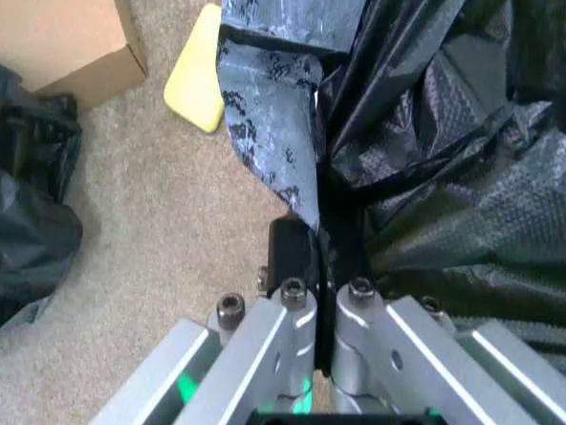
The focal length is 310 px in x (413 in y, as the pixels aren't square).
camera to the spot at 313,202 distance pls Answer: 11.8 centimetres
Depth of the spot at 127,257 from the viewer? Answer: 35.7 centimetres
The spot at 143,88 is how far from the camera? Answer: 39.5 centimetres
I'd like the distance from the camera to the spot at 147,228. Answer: 36.5 centimetres
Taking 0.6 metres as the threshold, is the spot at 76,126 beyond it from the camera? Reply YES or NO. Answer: NO
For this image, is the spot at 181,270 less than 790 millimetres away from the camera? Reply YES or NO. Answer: YES
